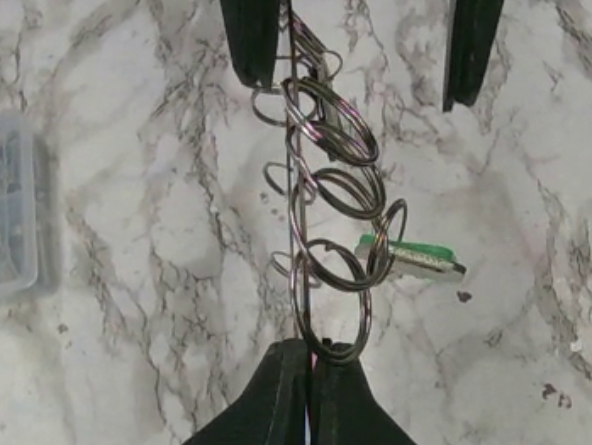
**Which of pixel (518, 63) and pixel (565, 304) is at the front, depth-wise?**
Pixel (565, 304)

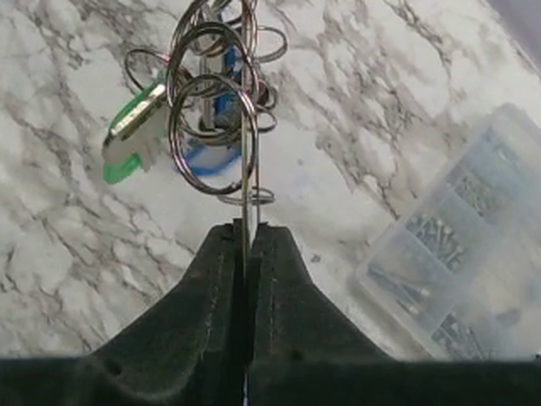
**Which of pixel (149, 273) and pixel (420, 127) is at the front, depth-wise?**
Pixel (149, 273)

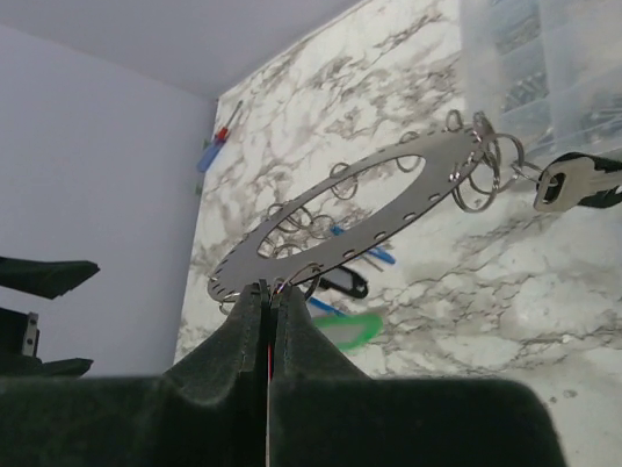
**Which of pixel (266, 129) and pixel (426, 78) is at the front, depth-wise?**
Pixel (426, 78)

